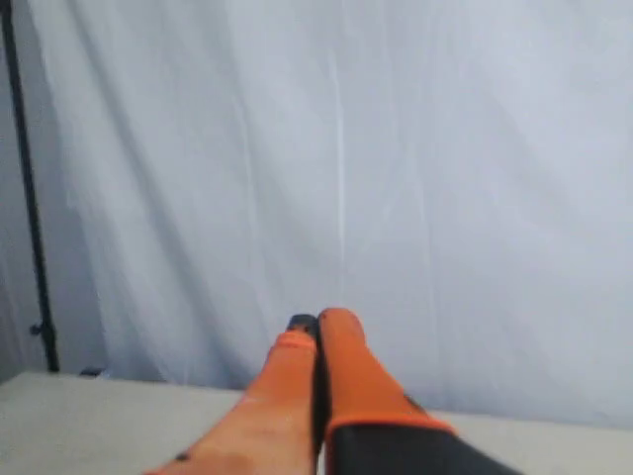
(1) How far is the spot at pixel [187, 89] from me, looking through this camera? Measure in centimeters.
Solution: The camera is 81.6 centimeters from the spot at pixel [187, 89].
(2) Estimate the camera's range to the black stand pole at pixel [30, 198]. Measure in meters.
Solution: It's about 1.017 meters away.
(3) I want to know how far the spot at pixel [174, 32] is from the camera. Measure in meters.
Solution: Looks like 0.801 meters.
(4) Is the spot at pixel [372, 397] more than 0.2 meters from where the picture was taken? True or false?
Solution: False
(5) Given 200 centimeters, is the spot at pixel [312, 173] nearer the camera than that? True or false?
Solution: True
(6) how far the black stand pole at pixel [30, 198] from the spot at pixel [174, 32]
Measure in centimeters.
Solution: approx 49.5 centimeters
